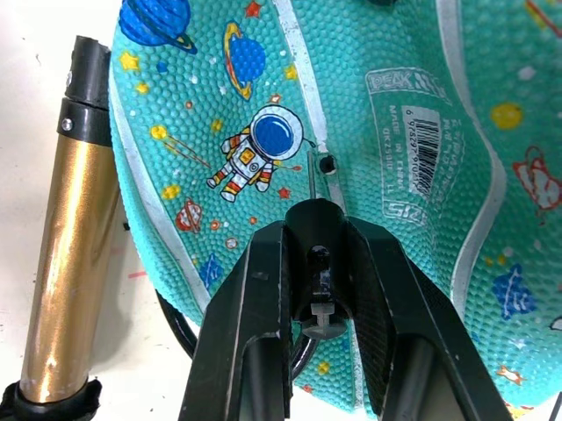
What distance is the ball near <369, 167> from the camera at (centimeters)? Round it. 12 centimeters
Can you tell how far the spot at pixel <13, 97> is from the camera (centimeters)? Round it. 14 centimeters
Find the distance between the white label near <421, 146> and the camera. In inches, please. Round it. 4 inches
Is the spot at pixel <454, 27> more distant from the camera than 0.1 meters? No
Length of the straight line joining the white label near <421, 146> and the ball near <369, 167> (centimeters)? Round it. 2 centimeters
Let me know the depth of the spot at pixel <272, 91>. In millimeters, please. 115 millimeters
